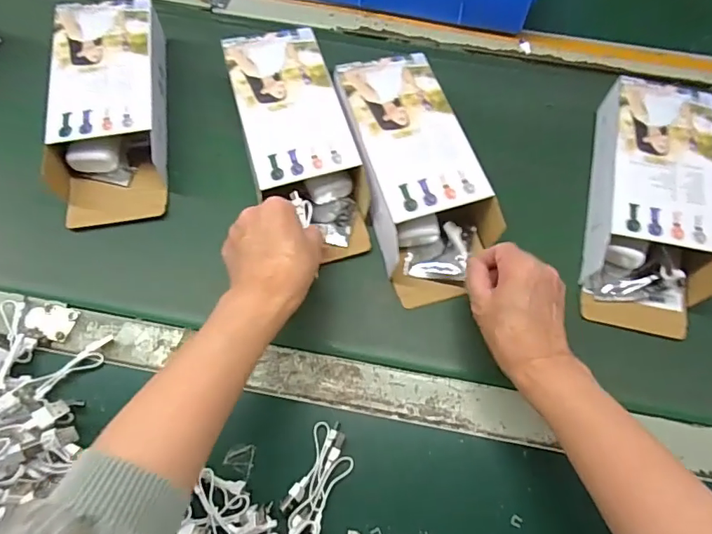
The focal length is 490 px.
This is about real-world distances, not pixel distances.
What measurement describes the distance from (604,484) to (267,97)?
0.44 m

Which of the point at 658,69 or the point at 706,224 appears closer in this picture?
the point at 706,224

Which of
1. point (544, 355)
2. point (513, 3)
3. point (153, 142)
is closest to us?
point (544, 355)

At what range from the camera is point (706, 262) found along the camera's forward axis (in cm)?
41.9

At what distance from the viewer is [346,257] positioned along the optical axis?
1.553ft

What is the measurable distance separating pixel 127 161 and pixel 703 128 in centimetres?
58.1

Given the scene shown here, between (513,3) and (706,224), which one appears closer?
(706,224)

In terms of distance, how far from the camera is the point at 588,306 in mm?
439

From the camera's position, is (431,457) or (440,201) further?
(440,201)

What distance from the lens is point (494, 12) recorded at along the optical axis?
56.9cm

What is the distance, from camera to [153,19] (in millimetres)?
566

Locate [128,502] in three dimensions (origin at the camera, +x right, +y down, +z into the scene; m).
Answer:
(-0.113, 0.119, 0.250)

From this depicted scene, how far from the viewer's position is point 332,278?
47.4 cm

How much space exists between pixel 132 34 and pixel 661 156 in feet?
1.80

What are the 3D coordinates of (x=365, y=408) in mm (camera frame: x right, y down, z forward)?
(9, 121, 411)

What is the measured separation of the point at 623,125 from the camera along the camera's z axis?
1.546 feet

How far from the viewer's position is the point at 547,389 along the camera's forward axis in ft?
1.06

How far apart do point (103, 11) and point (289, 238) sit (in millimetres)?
381

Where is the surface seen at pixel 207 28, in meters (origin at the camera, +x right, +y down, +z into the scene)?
(-0.180, -0.293, 0.632)

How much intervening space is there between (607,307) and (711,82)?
332 mm

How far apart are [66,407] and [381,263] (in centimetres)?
28.7

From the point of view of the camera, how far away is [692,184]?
438 mm

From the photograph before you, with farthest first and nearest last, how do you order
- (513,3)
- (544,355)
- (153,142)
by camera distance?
(513,3)
(153,142)
(544,355)
